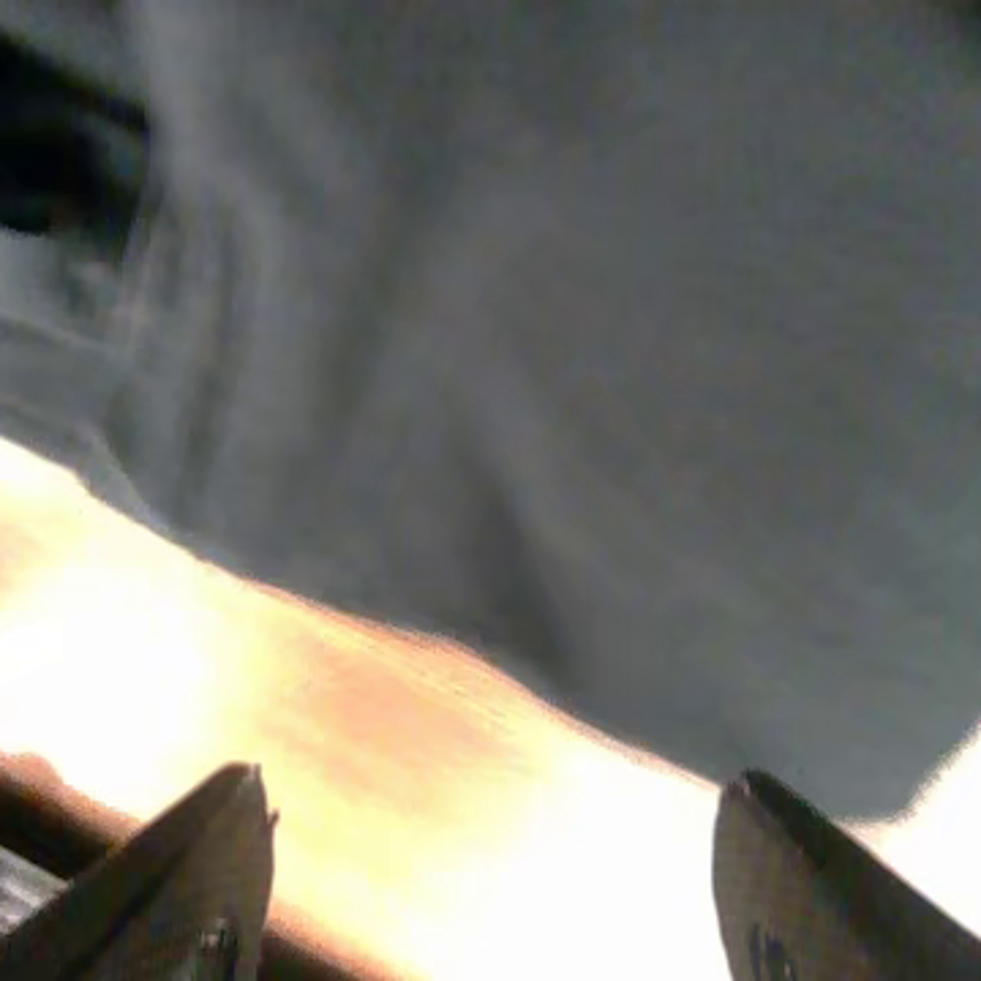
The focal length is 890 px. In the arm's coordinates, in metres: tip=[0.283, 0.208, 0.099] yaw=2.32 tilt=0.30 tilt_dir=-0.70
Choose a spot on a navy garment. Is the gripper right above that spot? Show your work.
Navy garment: at (666, 339)
Where the gripper would land: (634, 462)
Offset right in the image ≈ 0.005 m
Offset up in the image ≈ 0.026 m
Image right, in the arm's axes = (cos(yaw), sin(yaw)) = (cos(2.32), sin(2.32)) = (-0.681, 0.732)
Image up, in the arm's axes = (-sin(yaw), cos(yaw)) = (-0.732, -0.681)
Move = offset right * image right + offset up * image up = 0.005 * (-0.681, 0.732) + 0.026 * (-0.732, -0.681) = (-0.022, -0.014) m
Target = tip + move = (0.283, 0.208) + (-0.022, -0.014) = (0.261, 0.194) m
Length of the move = sqrt((-0.022)^2 + (-0.014)^2) = 0.026 m
Lined up (within 0.02 m)? 0.026 >= 0.02, so no
